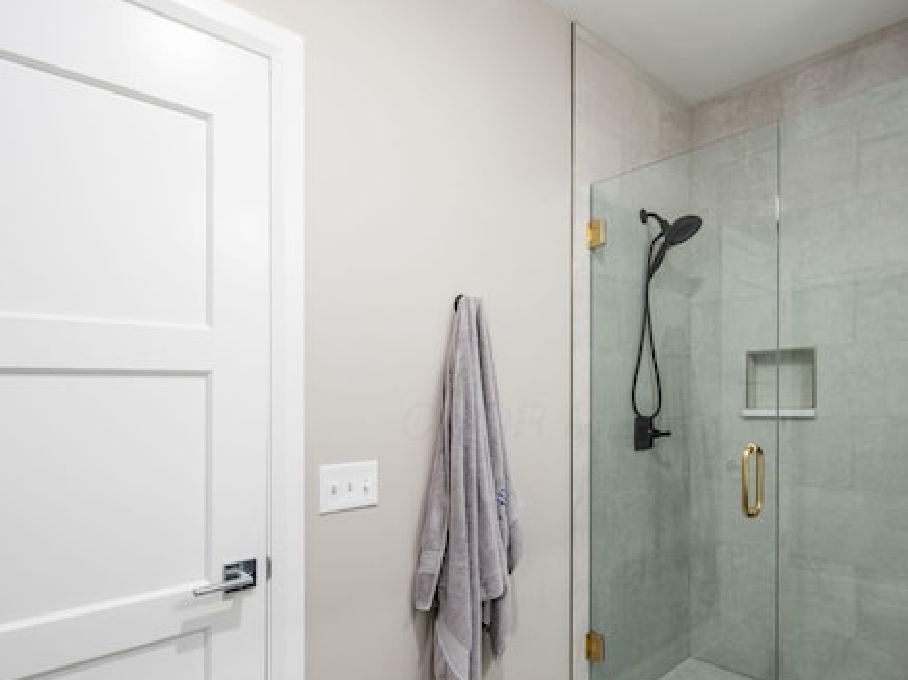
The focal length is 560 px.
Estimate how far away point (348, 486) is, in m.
1.412
